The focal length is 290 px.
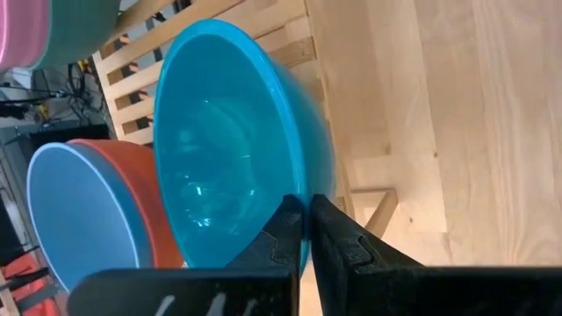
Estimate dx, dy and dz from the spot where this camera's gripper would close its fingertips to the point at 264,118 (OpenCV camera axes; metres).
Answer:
(-0.022, -0.046, 0.070)

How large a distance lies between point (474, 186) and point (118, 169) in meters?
0.331

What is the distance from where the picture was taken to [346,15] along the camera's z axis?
1.051ft

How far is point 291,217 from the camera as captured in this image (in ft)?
0.271

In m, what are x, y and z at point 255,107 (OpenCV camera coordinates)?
(-0.018, -0.034, 0.178)

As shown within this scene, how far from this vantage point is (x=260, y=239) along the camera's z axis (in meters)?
0.069

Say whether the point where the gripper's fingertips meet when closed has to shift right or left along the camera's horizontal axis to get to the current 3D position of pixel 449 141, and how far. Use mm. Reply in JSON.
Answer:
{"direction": "right", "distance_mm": 165}

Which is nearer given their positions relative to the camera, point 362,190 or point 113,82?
point 113,82

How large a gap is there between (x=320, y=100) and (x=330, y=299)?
0.444 ft

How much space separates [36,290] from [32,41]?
243.5cm

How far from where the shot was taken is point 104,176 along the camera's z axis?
18.8 centimetres

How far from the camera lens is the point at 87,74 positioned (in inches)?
85.29

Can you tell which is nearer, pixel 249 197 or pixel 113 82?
pixel 249 197

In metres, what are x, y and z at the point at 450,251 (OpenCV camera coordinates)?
(0.191, 0.104, 0.323)

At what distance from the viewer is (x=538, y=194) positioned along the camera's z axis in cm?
27.0

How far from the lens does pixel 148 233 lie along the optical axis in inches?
7.63

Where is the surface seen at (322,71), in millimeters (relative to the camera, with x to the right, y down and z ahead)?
(26, -58, 185)

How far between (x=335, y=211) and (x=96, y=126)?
8.600 feet

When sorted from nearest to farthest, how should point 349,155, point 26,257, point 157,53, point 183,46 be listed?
point 183,46 < point 157,53 < point 349,155 < point 26,257

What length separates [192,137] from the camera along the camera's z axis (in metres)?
0.198

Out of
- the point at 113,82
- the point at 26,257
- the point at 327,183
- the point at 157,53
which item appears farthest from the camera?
the point at 26,257

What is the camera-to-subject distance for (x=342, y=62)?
33.6 cm

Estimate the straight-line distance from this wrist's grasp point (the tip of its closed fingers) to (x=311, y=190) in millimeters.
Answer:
13

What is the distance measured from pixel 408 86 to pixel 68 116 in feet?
9.577

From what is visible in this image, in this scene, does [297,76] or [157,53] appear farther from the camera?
[157,53]

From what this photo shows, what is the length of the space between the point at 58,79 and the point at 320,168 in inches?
120.97

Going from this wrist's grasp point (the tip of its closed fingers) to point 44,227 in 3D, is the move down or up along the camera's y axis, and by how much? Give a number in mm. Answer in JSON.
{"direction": "down", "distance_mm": 41}
